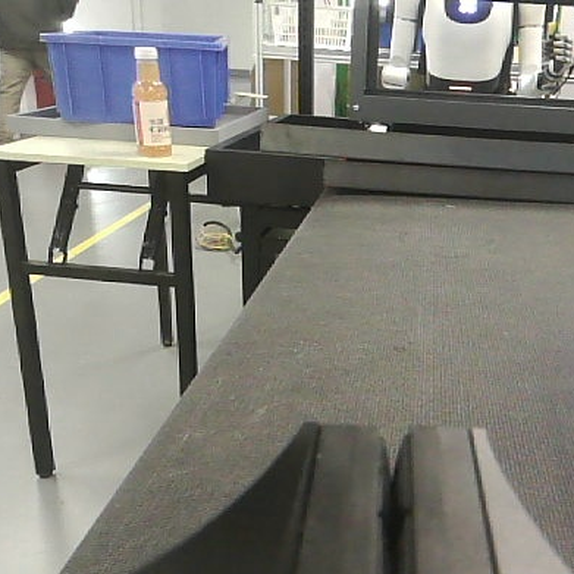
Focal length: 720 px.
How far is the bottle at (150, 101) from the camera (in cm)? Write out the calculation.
True span ~ 16.9 cm
Endpoints: (147, 48), (155, 156)
Apparent span = sqrt((155 - 147)**2 + (156 - 48)**2) = 108 px
Distance = focal length * true span / apparent span = 720 * 16.9 / 108 = 112.7 cm
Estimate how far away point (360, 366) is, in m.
0.493
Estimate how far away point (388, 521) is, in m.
0.092
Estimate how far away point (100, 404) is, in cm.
217.0
